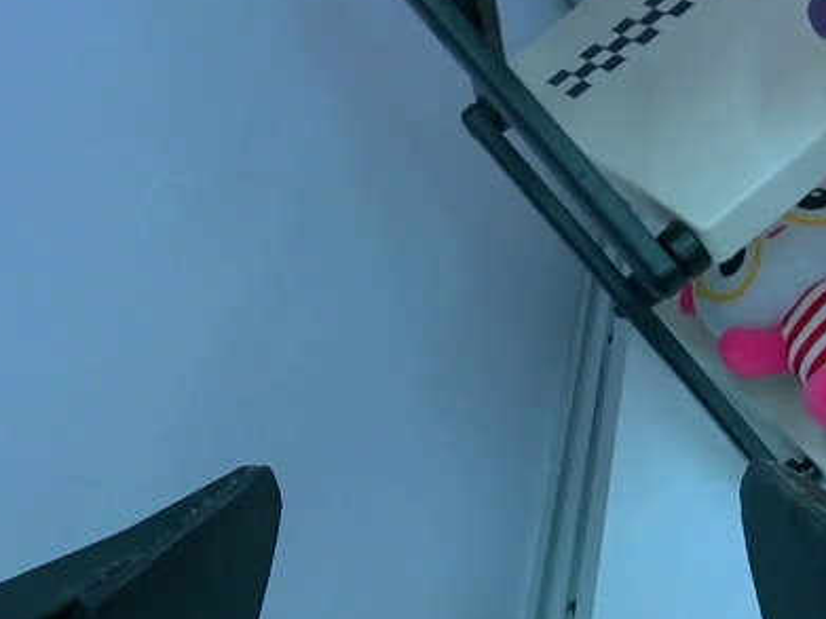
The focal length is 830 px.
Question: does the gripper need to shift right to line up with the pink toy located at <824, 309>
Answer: Yes

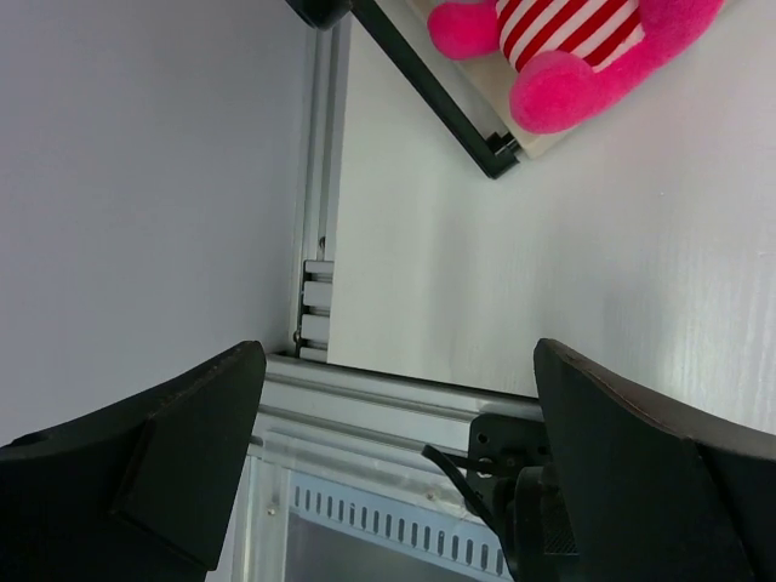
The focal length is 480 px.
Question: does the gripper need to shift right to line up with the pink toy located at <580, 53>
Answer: Yes

